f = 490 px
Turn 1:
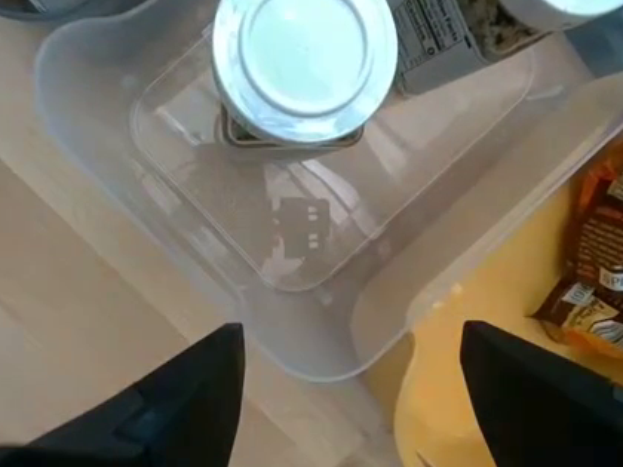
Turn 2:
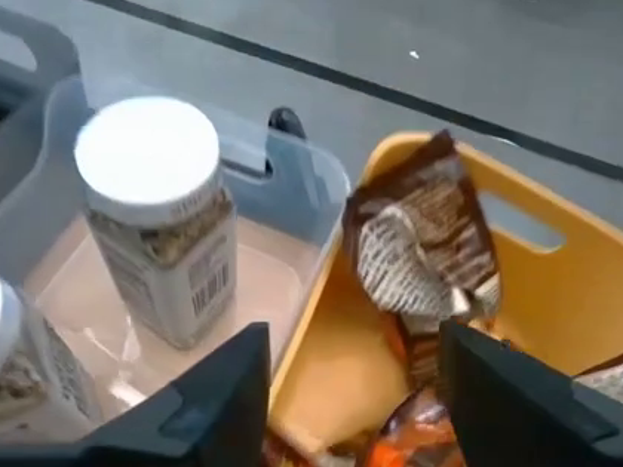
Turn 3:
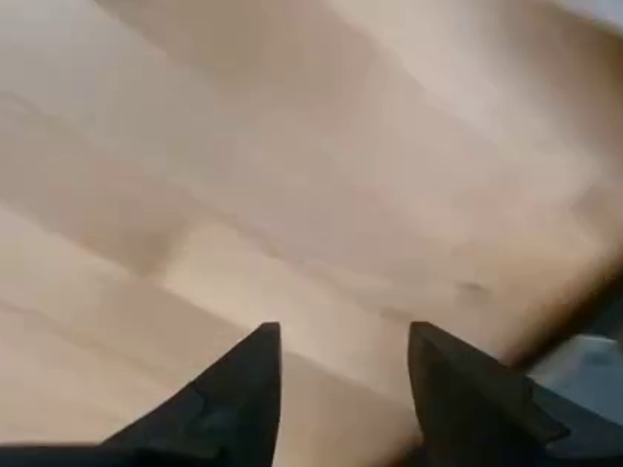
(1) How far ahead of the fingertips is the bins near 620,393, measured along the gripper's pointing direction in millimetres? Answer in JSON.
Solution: {"value_mm": 128}
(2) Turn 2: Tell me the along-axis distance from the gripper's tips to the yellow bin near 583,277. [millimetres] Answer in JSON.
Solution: {"value_mm": 102}
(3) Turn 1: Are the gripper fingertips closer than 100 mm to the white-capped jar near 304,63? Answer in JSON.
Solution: {"value": true}
